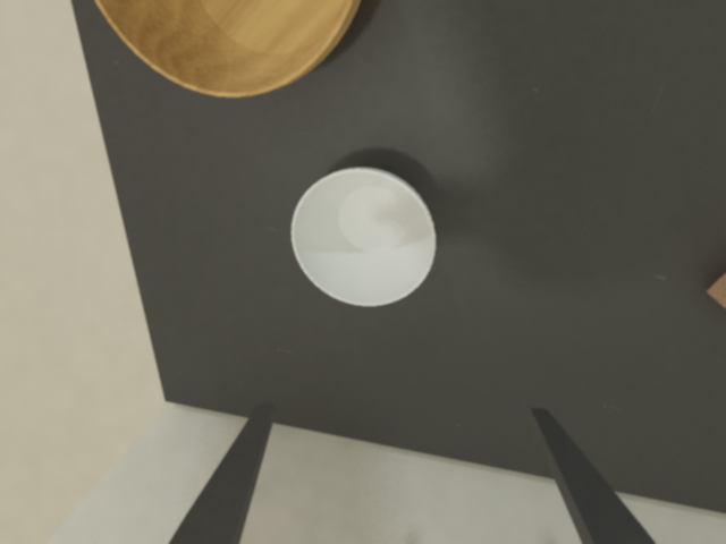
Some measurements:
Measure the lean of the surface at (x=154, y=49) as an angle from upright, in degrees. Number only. 7
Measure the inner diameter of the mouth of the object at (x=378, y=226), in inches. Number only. 3
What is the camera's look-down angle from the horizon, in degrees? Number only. 61
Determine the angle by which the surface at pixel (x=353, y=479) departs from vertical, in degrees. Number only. 0
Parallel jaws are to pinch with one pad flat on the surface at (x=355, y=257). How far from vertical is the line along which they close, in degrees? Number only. 50
